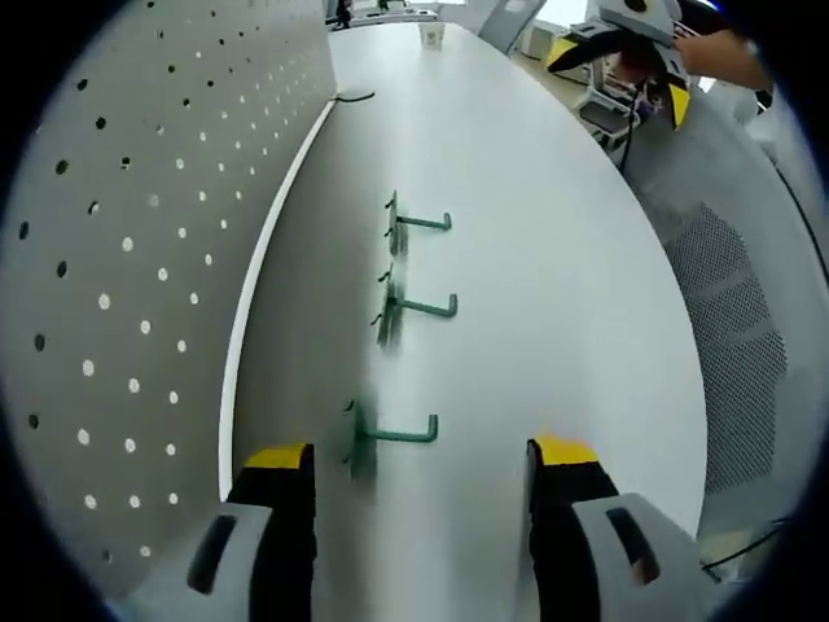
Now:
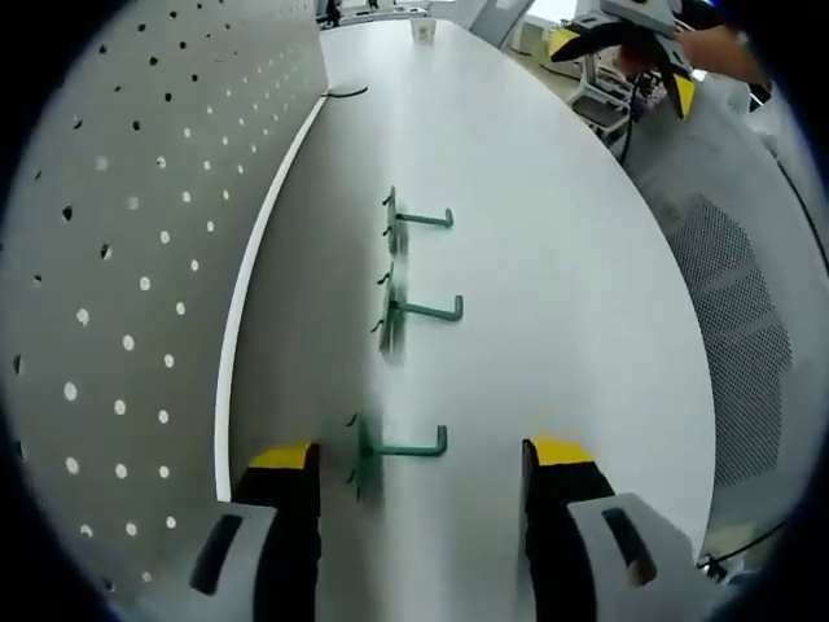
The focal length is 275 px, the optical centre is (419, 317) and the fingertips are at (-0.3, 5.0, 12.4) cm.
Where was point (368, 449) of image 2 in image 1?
[363, 434]
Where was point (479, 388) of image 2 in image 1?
[472, 381]
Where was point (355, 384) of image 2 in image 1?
[353, 373]
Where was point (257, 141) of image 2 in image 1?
[268, 144]
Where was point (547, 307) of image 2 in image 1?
[540, 308]
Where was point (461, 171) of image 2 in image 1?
[463, 176]
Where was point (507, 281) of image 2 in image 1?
[501, 282]
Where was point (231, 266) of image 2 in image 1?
[241, 262]
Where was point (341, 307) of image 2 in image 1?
[343, 302]
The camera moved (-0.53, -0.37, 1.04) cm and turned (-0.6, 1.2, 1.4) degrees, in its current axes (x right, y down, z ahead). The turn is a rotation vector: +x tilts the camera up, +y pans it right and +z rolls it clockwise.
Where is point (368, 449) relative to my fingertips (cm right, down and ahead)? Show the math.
Same point in image 1: (363, 434)
Lens distortion: too large to triangulate
Depth by eye ≈ 12.0 cm
Right of the camera ≈ -2.4 cm
Down from the camera ≈ 6.4 cm
Offset = (right, down, depth) − fingertips = (-2.4, 6.4, 12.0) − (-0.3, 5.0, 12.4) = (-2.1, 1.4, -0.4) cm
Between the fingers? maybe
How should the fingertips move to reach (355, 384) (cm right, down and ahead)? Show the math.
Same point in image 1: (353, 373)
Lens distortion: small
With the camera's turn undone = (353, 373) rotated by (0.6, -1.2, -1.4) degrees = (348, 372)
Disparity in y = 372 − 384 = -12 px
Pixels from centre = 372 − 317 = 55 px
Depth = (focal length × move down − pixels from centre × move ahead) ÷ disparity = (275 × (-0.37) − 55 × 1.04) ÷ (-12) = (-101.75 − 57.2) ÷ (-12) = -158.95 ÷ (-12) = 13.2 cm
Right of the camera ≈ -3.2 cm
Down from the camera ≈ 3.4 cm
Offset = (right, down, depth) − fingertips = (-3.2, 3.4, 13.2) − (-0.3, 5.0, 12.4) = (-2.9, -1.6, 0.8) cm
Between the fingers? maybe
